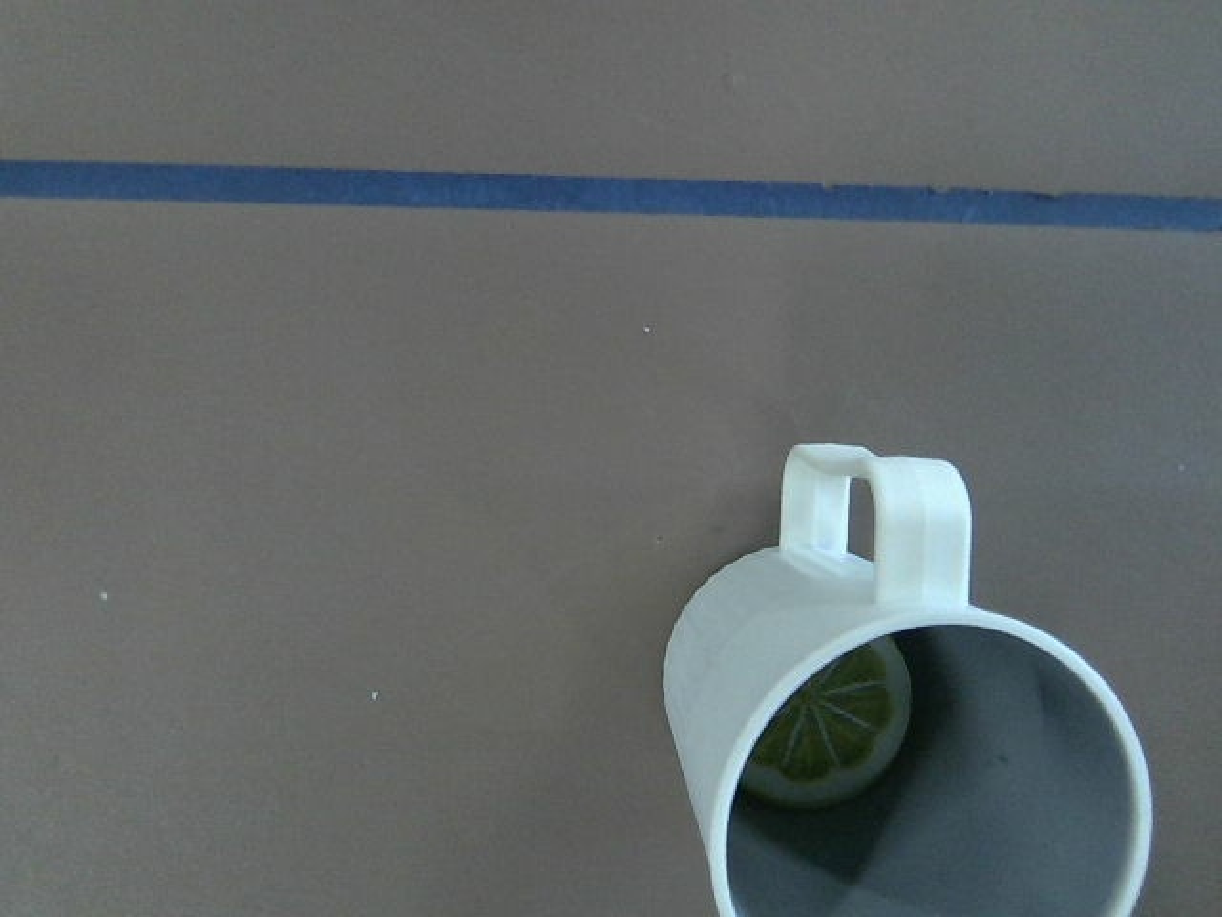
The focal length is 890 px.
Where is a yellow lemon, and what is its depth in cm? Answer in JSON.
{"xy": [825, 723], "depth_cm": 24.0}
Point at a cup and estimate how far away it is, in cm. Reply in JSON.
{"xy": [953, 767], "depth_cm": 22.7}
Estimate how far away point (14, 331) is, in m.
0.24
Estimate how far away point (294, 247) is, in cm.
24.1
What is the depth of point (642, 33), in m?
0.24
